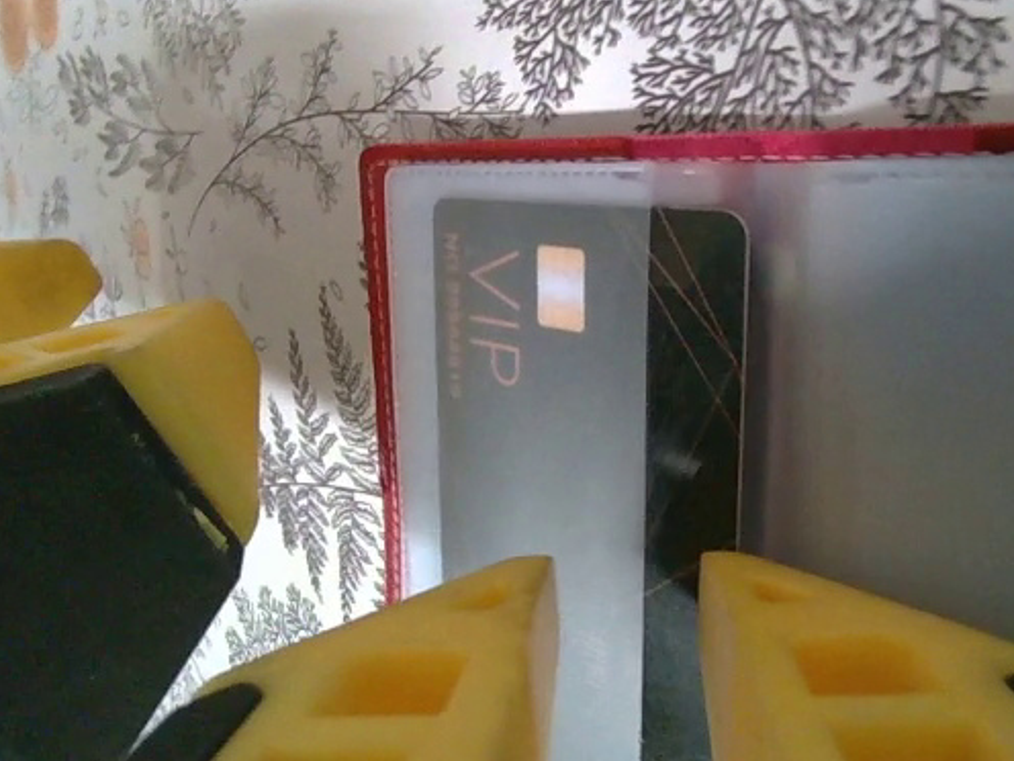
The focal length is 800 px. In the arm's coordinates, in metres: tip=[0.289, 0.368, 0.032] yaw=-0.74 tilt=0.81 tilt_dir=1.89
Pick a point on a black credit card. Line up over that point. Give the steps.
Black credit card: at (587, 318)
Going straight down, the gripper lands at: (701, 552)
Offset right in the picture ≈ -0.018 m
Offset up in the picture ≈ 0.029 m
Picture right, in the arm's axes = (cos(yaw), sin(yaw)) = (cos(-0.74), sin(-0.74)) = (0.738, -0.674)
Picture up, in the arm's axes = (-sin(yaw), cos(yaw)) = (0.674, 0.738)
Move = offset right × picture right + offset up × picture up = -0.018 × (0.738, -0.674) + 0.029 × (0.674, 0.738) = (0.006, 0.034) m
Target = tip + move = (0.289, 0.368) + (0.006, 0.034) = (0.295, 0.402) m
Distance to move = √(0.006² + 0.034²) = 0.035 m
Lined up to begin with (within 0.02 m)? 0.035 ≥ 0.02, so no
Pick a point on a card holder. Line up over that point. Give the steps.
Card holder: at (1006, 352)
Going straight down, the gripper lands at: (701, 552)
Offset right in the picture ≈ 0.036 m
Offset up in the picture ≈ 0.029 m
Picture right, in the arm's axes = (cos(yaw), sin(yaw)) = (cos(-0.74), sin(-0.74)) = (0.738, -0.674)
Picture up, in the arm's axes = (-sin(yaw), cos(yaw)) = (0.674, 0.738)
Move = offset right × picture right + offset up × picture up = 0.036 × (0.738, -0.674) + 0.029 × (0.674, 0.738) = (0.046, -0.003) m
Target = tip + move = (0.289, 0.368) + (0.046, -0.003) = (0.335, 0.365) m
Distance to move = √(0.046² + (-0.003)²) = 0.046 m
Lined up to begin with (within 0.02 m)? 0.046 ≥ 0.02, so no
